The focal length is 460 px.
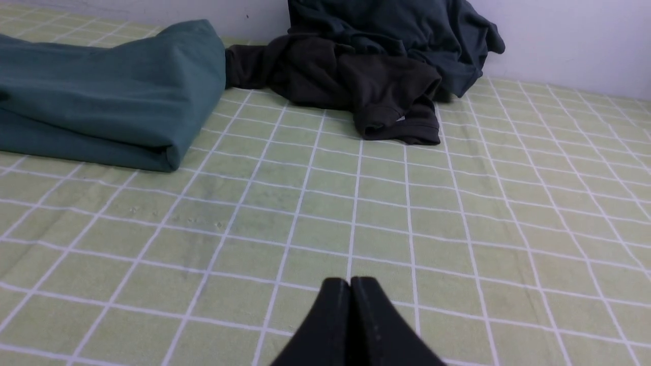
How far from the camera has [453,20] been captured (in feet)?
1.972

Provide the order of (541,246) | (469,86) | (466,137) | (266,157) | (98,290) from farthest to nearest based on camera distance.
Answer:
(469,86)
(466,137)
(266,157)
(541,246)
(98,290)

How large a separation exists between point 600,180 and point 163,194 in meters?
0.441

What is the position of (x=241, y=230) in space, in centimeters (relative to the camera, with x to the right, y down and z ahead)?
(-7.3, 3.0, 35.8)

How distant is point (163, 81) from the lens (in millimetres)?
466

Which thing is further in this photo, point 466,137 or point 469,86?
point 469,86

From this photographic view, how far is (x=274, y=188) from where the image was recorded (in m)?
0.411

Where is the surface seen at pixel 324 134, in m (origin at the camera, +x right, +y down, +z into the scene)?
(-0.012, -0.063, 0.509)

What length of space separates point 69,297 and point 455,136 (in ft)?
1.385

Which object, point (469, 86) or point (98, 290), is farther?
point (469, 86)

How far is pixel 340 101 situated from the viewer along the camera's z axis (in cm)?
55.7

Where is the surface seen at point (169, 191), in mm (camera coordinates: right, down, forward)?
(-140, 0, 389)

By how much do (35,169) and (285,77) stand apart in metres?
0.287

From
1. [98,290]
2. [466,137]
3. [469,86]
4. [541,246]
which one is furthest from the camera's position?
[469,86]

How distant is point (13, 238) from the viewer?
323 mm

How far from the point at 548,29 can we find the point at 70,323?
70.3 cm

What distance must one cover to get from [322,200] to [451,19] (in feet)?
1.127

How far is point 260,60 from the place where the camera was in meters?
0.592

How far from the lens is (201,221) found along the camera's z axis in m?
0.361

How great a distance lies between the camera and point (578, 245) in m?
0.392

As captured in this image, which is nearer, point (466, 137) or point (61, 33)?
point (466, 137)

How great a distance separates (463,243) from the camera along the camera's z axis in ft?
1.235

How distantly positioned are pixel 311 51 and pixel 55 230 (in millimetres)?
336
